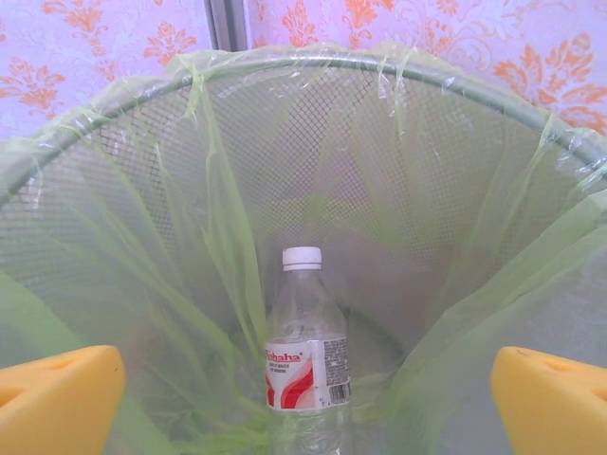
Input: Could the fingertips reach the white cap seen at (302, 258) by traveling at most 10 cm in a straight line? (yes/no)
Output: No
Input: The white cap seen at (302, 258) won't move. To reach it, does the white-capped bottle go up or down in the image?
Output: up
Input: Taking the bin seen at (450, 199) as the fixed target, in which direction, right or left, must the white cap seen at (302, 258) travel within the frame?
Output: right
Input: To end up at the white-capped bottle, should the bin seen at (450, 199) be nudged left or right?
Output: left
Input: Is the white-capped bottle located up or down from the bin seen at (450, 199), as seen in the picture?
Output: down
